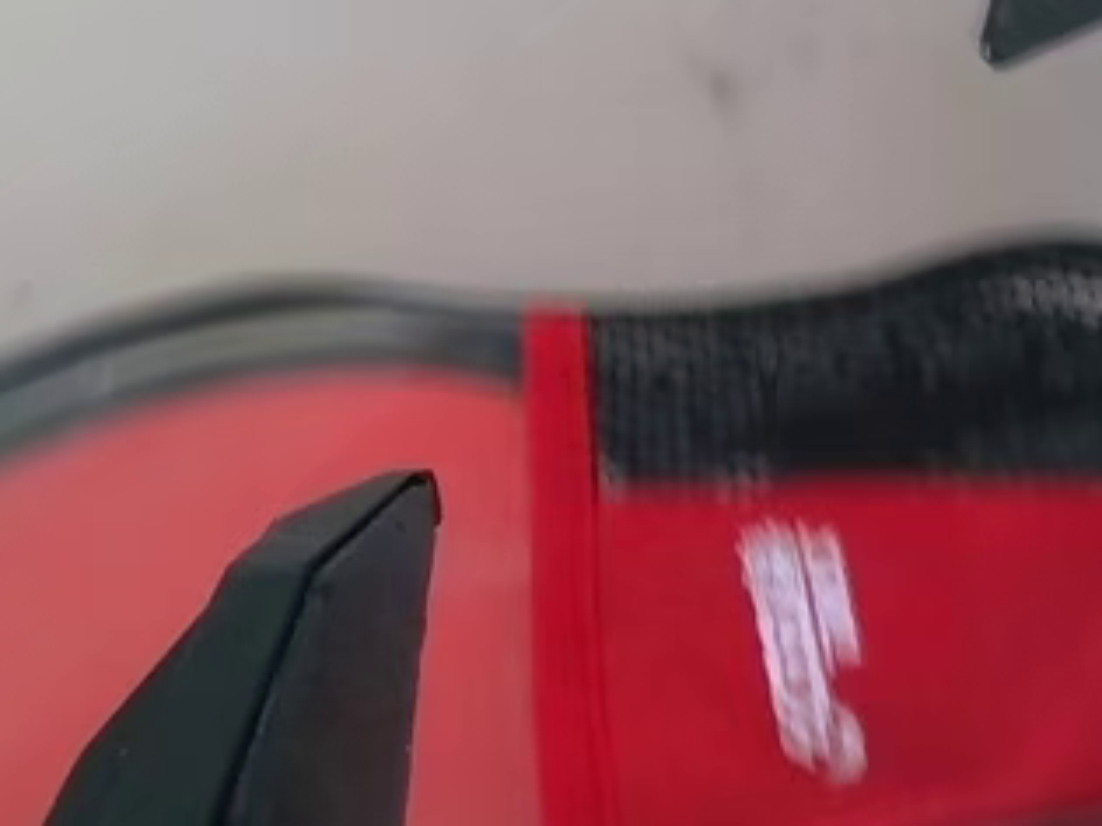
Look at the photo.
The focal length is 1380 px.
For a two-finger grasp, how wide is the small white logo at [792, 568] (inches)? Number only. 0.6
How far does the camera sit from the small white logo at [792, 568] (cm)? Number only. 22.2
